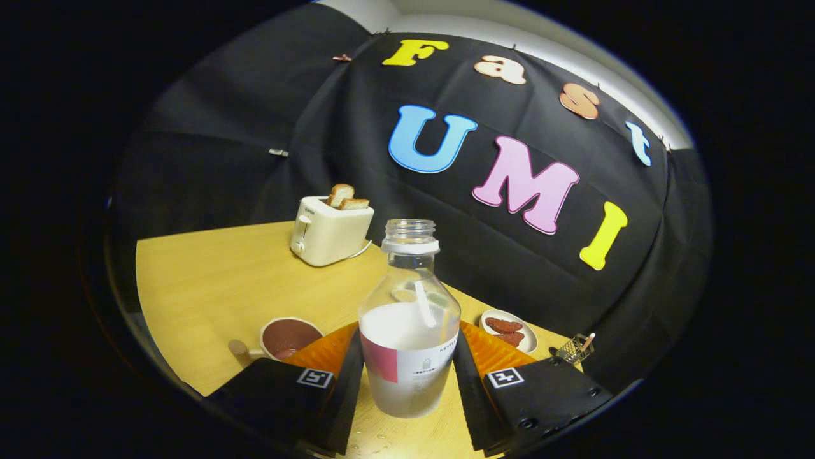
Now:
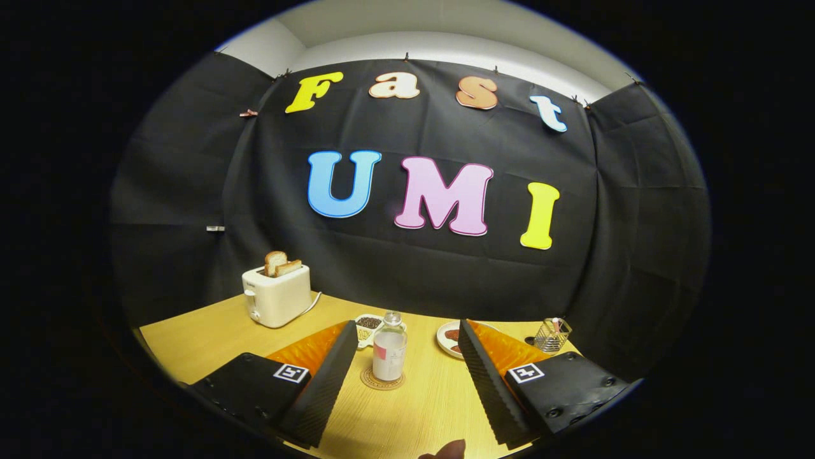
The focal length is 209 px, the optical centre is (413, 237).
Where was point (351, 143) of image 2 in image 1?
[448, 106]
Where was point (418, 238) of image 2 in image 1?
[490, 216]
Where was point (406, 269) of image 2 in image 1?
[466, 244]
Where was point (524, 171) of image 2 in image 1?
[605, 189]
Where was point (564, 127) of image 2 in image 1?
[649, 162]
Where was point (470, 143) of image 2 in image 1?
[564, 144]
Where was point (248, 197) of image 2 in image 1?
[322, 132]
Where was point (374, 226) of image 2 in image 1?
[449, 190]
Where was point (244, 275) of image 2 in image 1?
[304, 200]
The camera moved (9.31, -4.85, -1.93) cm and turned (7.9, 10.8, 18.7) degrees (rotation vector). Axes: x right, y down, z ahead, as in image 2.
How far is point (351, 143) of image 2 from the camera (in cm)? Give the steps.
In image 1: (448, 106)
Lens distortion: too large to triangulate
Depth by eye ≈ 74.9 cm
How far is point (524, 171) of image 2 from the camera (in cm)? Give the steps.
In image 1: (605, 189)
Lens distortion: too large to triangulate
Depth by eye ≈ 70.1 cm
